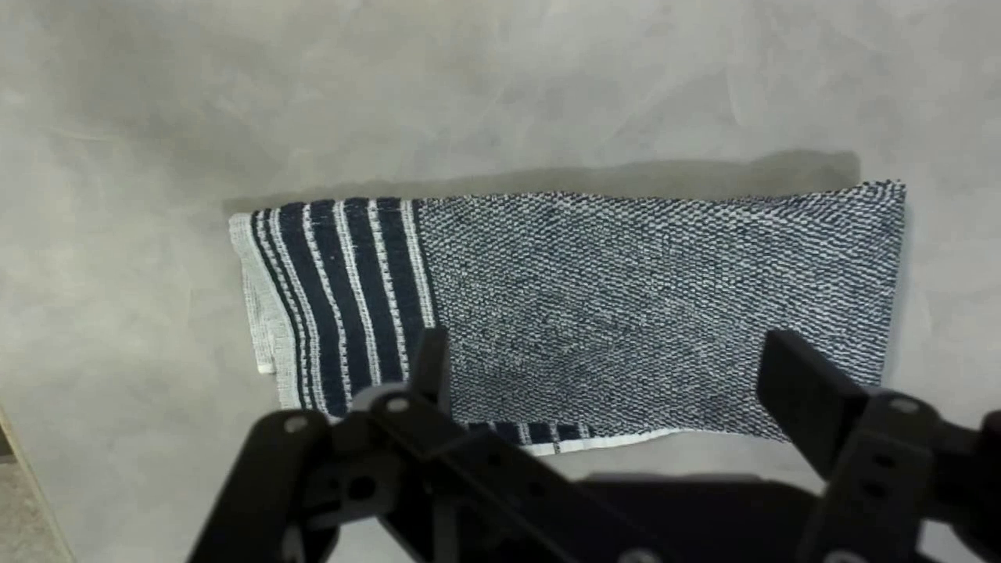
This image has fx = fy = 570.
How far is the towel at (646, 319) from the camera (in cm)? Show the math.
Real span ~ 39.2 cm
Endpoints: (251, 332), (891, 311)
Span in pixels = sqrt((891 - 251)**2 + (332 - 311)**2) = 640 px
Distance = focal length * real span / span in pixels = 570 * 39.2 / 640 = 34.9 cm
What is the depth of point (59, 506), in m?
0.437
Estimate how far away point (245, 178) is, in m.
0.343
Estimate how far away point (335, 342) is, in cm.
35.8
